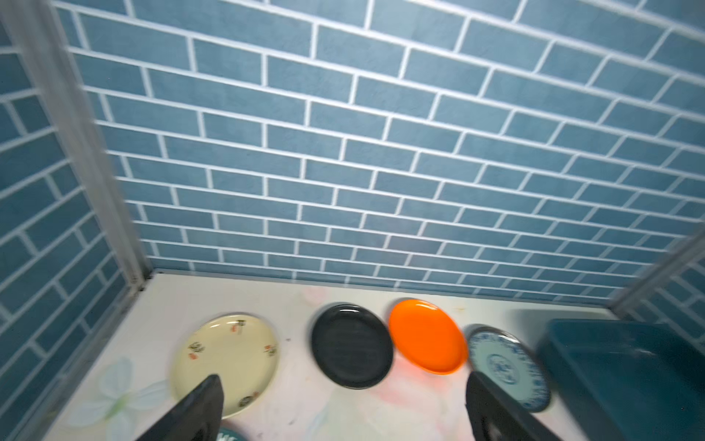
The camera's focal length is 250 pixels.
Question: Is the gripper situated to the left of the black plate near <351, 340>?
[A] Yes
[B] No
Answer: [A] Yes

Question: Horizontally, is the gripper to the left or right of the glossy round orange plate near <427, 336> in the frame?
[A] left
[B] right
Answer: [A] left

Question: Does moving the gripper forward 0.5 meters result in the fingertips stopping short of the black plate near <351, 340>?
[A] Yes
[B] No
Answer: [B] No

